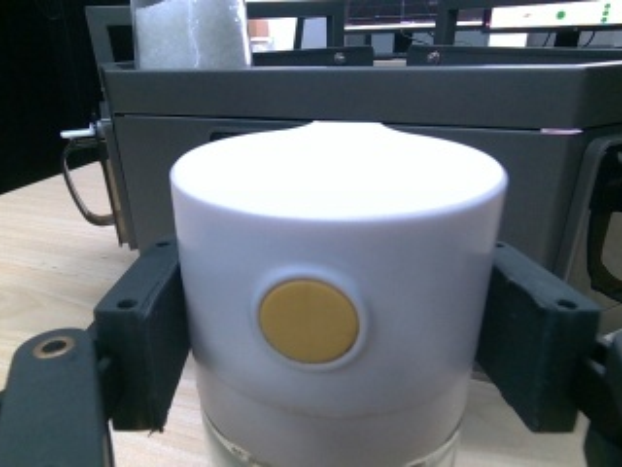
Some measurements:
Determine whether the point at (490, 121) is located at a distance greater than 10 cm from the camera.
Yes
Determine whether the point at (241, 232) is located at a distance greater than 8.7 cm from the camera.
No
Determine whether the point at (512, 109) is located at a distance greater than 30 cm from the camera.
No
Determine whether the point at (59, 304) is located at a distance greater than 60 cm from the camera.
No
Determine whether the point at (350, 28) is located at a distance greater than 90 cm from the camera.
Yes
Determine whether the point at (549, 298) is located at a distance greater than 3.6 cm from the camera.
Yes
